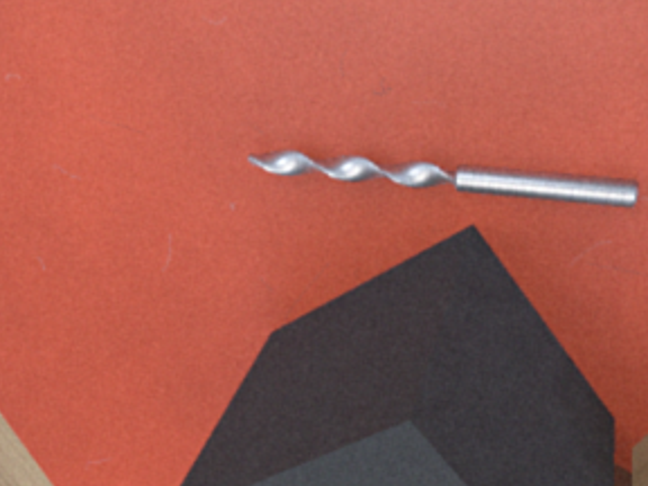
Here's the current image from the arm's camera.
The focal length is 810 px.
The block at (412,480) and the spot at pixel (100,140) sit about 8.8 centimeters from each other.
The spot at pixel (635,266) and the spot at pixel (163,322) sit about 9.6 centimeters from each other.
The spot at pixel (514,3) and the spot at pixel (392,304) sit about 5.0 centimeters from each other.
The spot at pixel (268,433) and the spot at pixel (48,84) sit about 7.4 centimeters from each other.
